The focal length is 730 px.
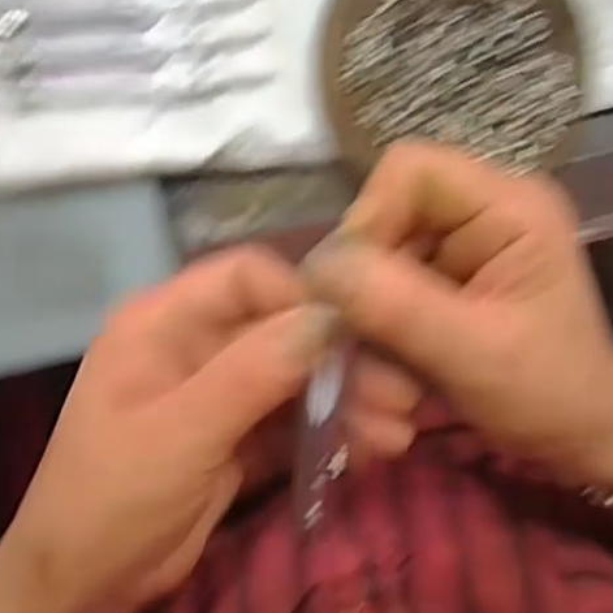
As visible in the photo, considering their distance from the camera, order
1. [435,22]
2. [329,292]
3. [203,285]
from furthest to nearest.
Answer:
[435,22] > [203,285] > [329,292]

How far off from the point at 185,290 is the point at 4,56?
14.8 centimetres

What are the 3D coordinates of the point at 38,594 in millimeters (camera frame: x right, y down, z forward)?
(-73, 79, 213)

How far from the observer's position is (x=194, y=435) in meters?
0.202

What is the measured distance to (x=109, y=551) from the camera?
207 millimetres

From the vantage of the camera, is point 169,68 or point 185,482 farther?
point 169,68

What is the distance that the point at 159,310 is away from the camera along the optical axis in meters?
0.217

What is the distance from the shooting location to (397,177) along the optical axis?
0.198 meters

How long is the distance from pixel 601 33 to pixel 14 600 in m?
0.292

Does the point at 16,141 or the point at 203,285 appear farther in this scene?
the point at 16,141

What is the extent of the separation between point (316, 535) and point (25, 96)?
218mm

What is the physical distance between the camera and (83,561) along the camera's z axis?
8.18 inches

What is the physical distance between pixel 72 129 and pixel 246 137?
6.9 cm

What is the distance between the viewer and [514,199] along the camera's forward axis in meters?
0.196

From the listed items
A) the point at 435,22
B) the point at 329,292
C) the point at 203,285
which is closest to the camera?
the point at 329,292

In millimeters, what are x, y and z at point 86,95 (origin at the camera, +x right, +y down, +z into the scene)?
(-87, -85, 297)

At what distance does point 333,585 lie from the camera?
0.980 feet

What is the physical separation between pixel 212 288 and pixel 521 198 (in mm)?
94

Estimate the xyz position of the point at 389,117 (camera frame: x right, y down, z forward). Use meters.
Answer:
(0.035, -0.078, 0.295)

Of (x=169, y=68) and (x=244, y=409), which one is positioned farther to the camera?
(x=169, y=68)

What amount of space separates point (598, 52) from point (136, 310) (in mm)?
214

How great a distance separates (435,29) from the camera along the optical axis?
0.950 feet

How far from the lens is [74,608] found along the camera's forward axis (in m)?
0.216
